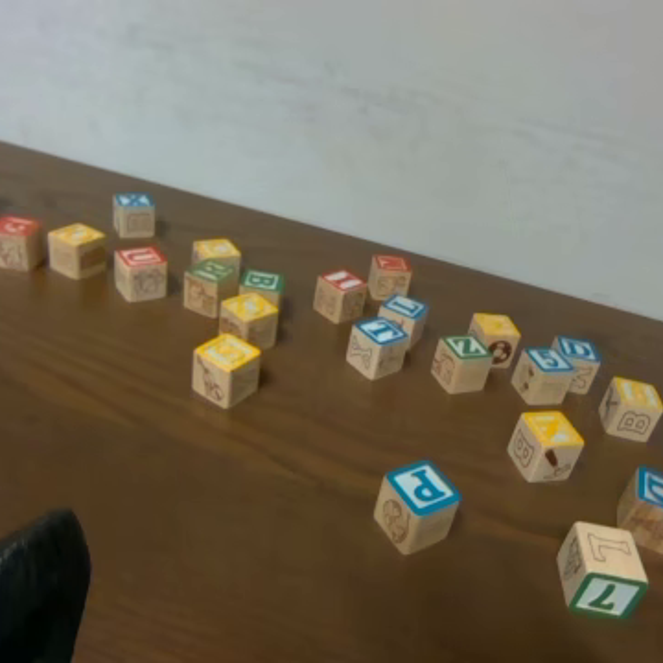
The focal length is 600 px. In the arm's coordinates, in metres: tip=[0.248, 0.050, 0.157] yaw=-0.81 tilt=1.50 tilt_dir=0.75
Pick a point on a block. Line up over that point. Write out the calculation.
Block: at (415, 507)
Spot straight below the gripper: below the picture
Offset right in the picture ~ 0.043 m
Offset up in the picture ~ 0.143 m
Picture right, in the arm's axes = (cos(yaw), sin(yaw)) = (cos(-0.81), sin(-0.81)) = (0.689, -0.724)
Picture up, in the arm's axes = (-sin(yaw), cos(yaw)) = (0.724, 0.689)
Move = offset right * picture right + offset up * picture up = 0.043 * (0.689, -0.724) + 0.143 * (0.724, 0.689) = (0.133, 0.067) m
Target = tip + move = (0.248, 0.050) + (0.133, 0.067) = (0.381, 0.117) m
Distance to move = sqrt(0.133**2 + 0.067**2) = 0.149 m
Already lined up (within 0.02 m)? 0.149 >= 0.02, so no
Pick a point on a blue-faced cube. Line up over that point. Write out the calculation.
Blue-faced cube: at (542, 374)
Spot straight below the gripper: below the picture
Offset right in the picture ~ 0.141 m
Offset up in the picture ~ 0.283 m
Picture right, in the arm's axes = (cos(yaw), sin(yaw)) = (cos(-0.81), sin(-0.81)) = (0.689, -0.724)
Picture up, in the arm's axes = (-sin(yaw), cos(yaw)) = (0.724, 0.689)
Move = offset right * picture right + offset up * picture up = 0.141 * (0.689, -0.724) + 0.283 * (0.724, 0.689) = (0.302, 0.093) m
Target = tip + move = (0.248, 0.050) + (0.302, 0.093) = (0.550, 0.143) m
Distance to move = sqrt(0.302**2 + 0.093**2) = 0.316 m
Already lined up (within 0.02 m)? 0.316 >= 0.02, so no
